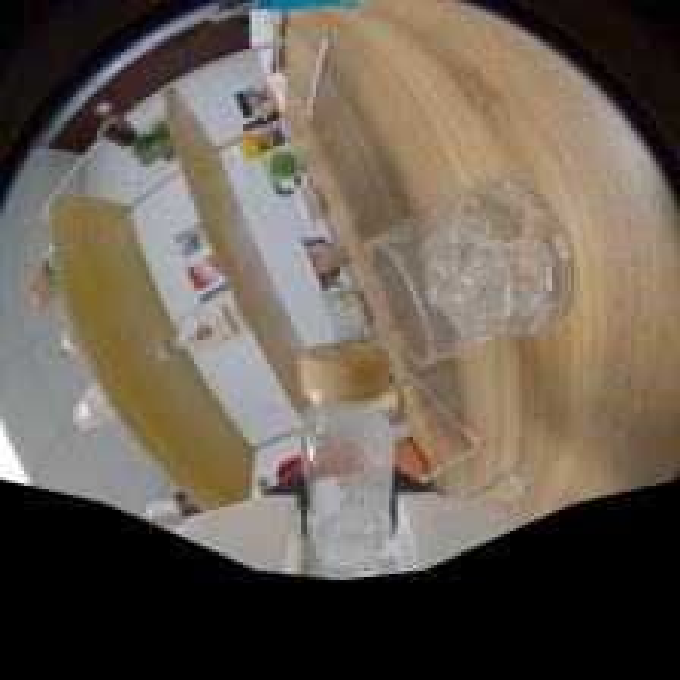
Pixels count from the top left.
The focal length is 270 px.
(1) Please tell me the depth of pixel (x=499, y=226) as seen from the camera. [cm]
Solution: 8.3 cm
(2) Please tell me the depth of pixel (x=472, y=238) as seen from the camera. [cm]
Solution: 8.5 cm
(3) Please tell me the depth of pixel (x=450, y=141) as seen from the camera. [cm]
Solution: 11.1 cm
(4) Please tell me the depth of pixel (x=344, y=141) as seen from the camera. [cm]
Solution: 25.0 cm
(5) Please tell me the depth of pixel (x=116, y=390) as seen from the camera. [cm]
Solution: 18.3 cm
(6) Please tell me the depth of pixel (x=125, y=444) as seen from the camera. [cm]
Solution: 139.7 cm
